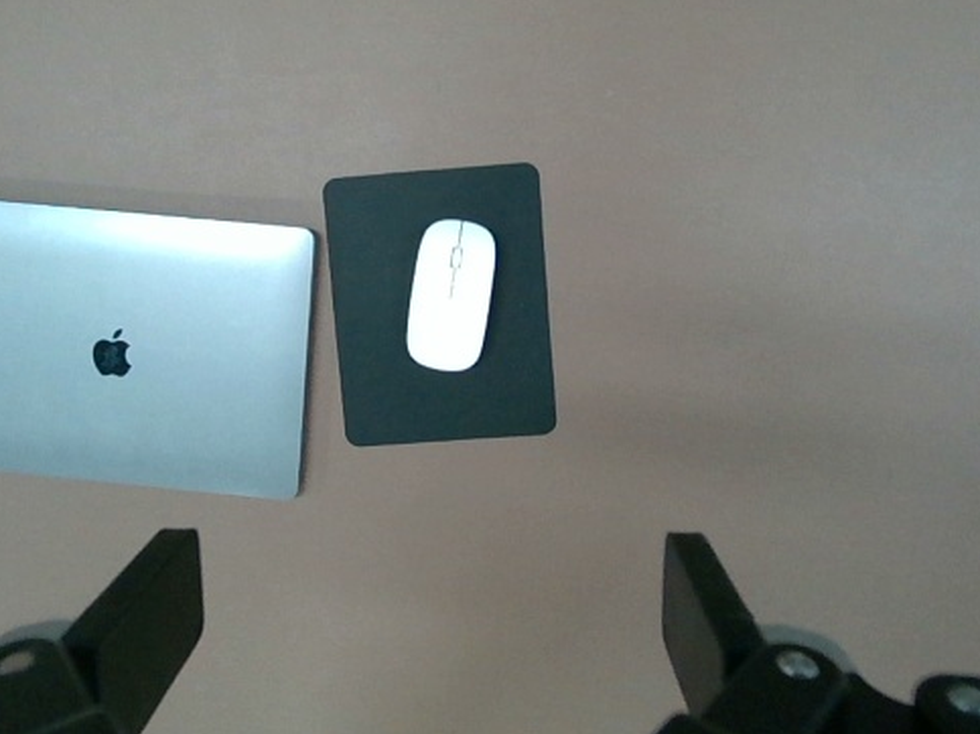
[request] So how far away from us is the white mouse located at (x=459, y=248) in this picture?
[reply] It's 0.584 m away.
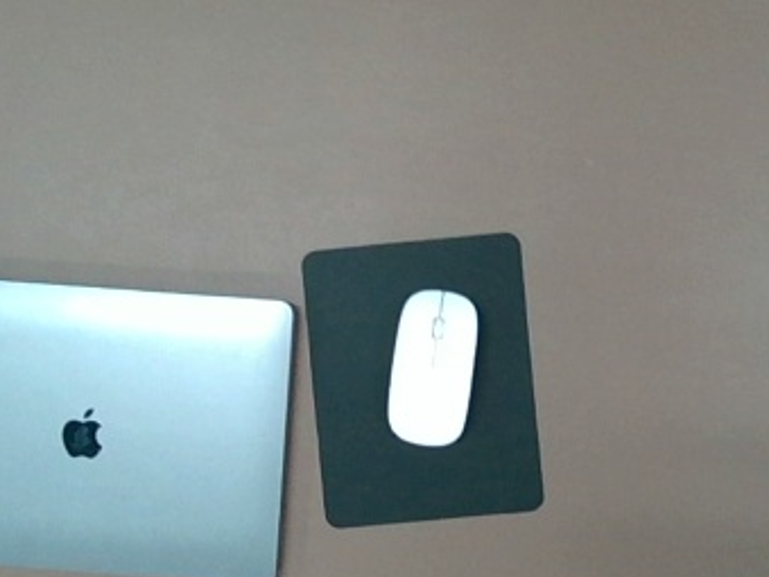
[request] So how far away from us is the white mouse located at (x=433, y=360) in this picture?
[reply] It's 0.640 m away.
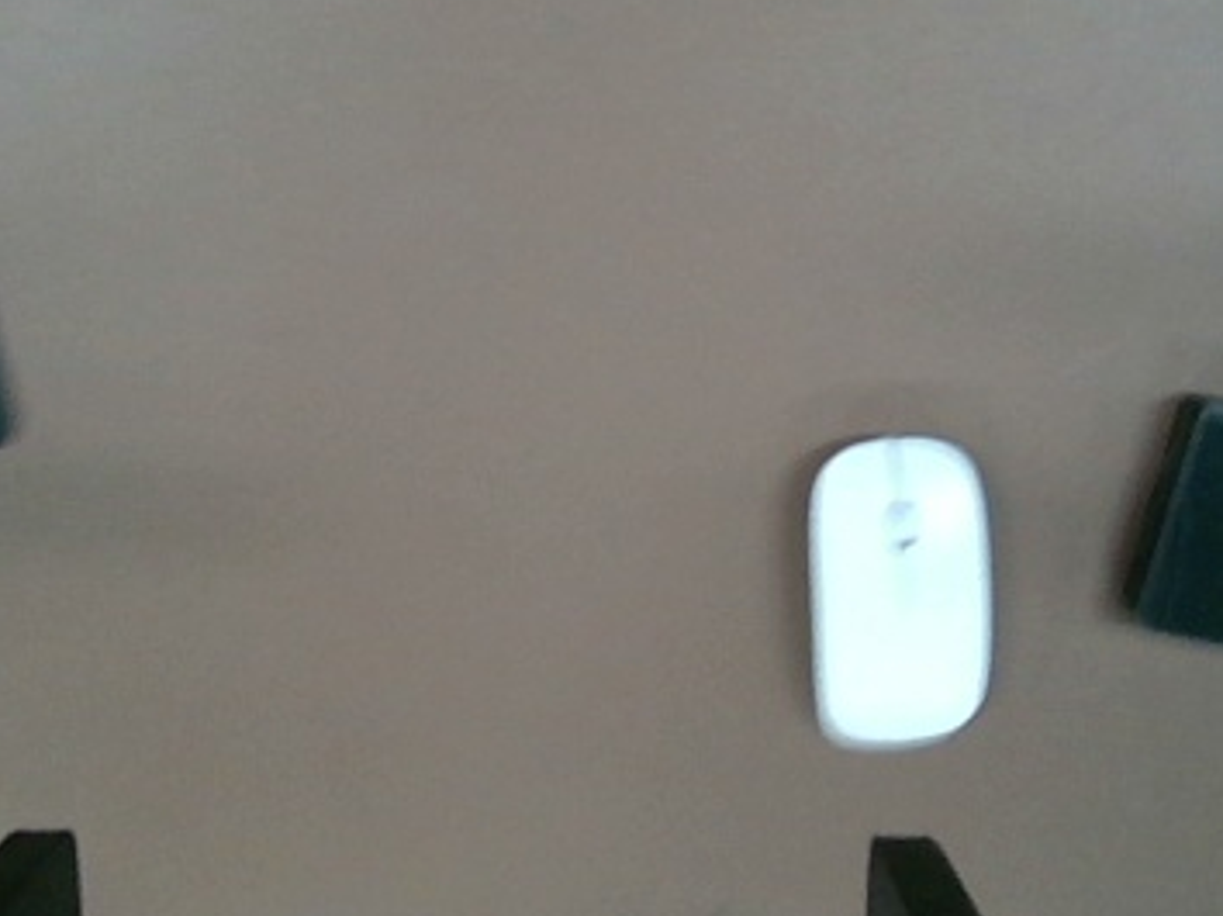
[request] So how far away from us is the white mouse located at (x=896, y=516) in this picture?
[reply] It's 0.449 m away.
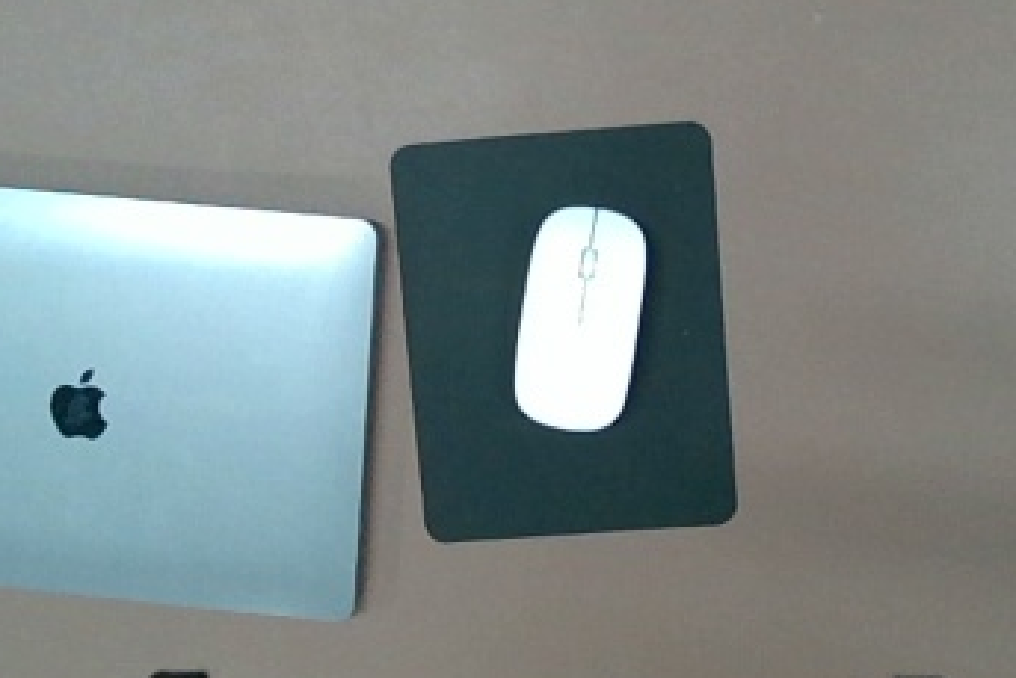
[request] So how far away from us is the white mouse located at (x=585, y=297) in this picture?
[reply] It's 0.575 m away.
